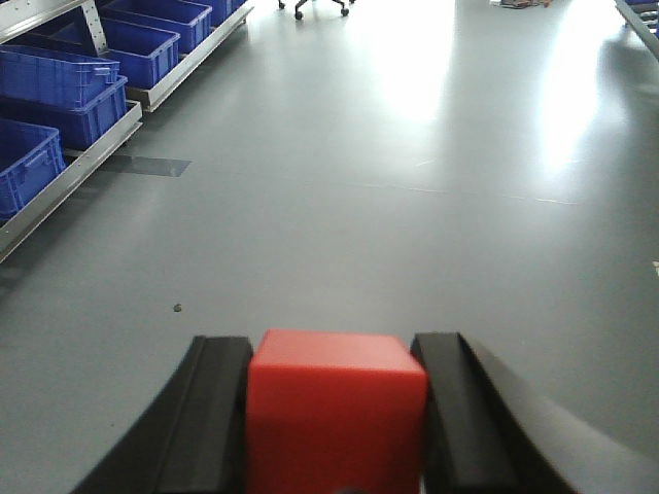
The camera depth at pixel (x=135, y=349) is 4.7 feet.
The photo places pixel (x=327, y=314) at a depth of 4.9 feet.
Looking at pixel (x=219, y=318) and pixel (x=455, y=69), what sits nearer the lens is pixel (x=219, y=318).
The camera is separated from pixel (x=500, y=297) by 5.0 feet.
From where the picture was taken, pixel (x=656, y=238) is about 5.6 feet away.
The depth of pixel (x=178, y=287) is 5.3 feet.
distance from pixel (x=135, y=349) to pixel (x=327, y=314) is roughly 1.8 feet
